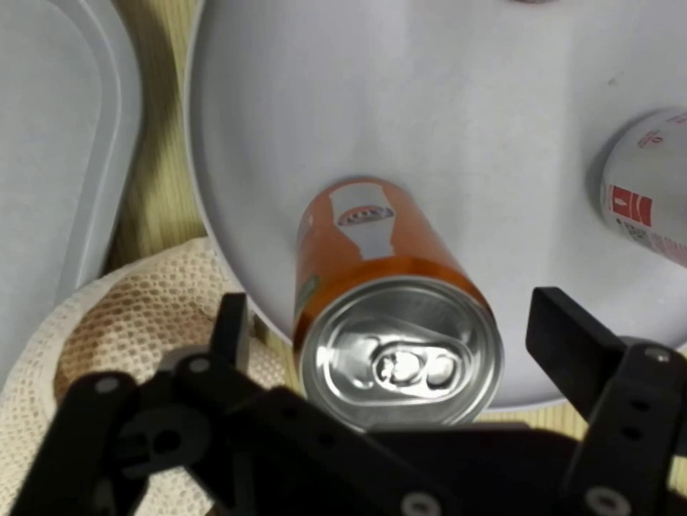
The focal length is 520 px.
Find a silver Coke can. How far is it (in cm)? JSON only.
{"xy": [678, 193], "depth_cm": 17.8}
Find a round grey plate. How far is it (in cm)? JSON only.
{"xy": [493, 92], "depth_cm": 21.4}
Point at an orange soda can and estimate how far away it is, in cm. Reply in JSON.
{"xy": [375, 229], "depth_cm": 16.3}
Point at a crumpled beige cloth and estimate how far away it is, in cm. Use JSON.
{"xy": [150, 316], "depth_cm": 22.6}
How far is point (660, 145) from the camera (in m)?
0.193
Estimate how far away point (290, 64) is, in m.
0.209
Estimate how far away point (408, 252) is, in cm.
14.2
